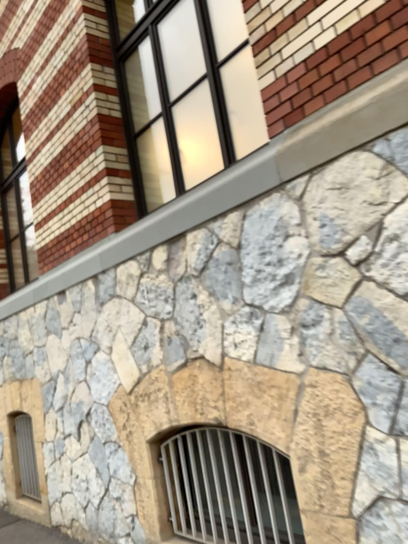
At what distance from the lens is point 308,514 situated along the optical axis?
7.25 ft

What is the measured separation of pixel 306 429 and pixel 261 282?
76 cm

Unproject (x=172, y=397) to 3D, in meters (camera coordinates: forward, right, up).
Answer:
(3.05, -0.21, -0.88)

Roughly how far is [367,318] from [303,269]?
1.29ft

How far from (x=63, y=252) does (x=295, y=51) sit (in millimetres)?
3086

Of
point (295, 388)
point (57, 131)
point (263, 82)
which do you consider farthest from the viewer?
point (57, 131)

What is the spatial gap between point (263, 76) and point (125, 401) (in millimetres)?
2465

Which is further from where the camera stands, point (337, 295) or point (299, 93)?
point (299, 93)

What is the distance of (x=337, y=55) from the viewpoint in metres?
2.16

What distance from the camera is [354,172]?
6.53ft

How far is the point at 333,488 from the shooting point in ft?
6.88

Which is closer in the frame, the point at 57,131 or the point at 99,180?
the point at 99,180

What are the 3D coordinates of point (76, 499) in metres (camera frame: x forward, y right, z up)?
(4.20, -1.16, -2.15)

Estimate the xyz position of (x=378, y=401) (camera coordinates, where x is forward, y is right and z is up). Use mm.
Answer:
(1929, 741, -573)

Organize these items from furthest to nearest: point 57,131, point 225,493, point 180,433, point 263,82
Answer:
point 57,131, point 180,433, point 225,493, point 263,82

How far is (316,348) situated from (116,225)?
7.36 feet

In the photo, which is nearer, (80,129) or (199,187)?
(199,187)

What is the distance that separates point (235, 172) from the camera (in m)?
2.61

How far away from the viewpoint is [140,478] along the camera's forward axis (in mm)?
3314

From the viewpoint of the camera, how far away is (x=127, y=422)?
3.43 m

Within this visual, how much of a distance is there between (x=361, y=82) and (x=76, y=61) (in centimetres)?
315

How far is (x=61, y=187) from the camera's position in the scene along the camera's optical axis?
4551 millimetres

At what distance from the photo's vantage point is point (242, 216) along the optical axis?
2527mm
